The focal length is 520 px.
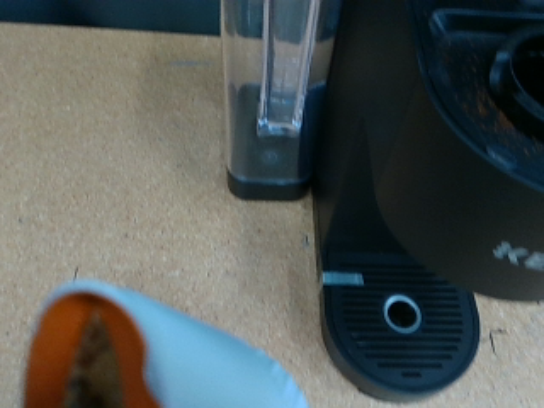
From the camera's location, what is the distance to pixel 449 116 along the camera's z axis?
0.180 metres

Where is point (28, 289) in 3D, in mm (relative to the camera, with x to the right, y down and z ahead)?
(-198, 68, 412)

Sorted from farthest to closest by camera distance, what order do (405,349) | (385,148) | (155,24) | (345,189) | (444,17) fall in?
(155,24), (405,349), (345,189), (385,148), (444,17)

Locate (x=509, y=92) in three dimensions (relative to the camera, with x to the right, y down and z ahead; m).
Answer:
(0.085, -0.041, 0.194)

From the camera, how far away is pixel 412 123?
0.662 feet

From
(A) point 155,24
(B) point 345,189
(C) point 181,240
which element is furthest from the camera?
(A) point 155,24

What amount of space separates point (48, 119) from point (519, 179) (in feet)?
1.489

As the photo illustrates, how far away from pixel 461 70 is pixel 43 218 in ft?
1.212

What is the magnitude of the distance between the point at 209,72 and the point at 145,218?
18.6 centimetres

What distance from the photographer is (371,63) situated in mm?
258

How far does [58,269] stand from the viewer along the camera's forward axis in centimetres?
42.3

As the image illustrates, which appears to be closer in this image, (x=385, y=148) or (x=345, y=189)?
(x=385, y=148)

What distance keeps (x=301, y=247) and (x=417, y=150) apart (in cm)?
25.8

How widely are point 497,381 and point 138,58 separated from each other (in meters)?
0.455

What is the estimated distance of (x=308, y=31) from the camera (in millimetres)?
265

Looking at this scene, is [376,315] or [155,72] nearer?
[376,315]

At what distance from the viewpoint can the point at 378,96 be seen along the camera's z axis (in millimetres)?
247

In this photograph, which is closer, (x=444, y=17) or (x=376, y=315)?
(x=444, y=17)

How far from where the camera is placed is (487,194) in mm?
180

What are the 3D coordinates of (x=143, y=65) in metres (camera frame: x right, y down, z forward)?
(-0.143, -0.145, 0.549)

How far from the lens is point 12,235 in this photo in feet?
1.431

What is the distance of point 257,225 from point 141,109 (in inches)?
6.80

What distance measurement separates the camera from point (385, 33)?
0.771ft
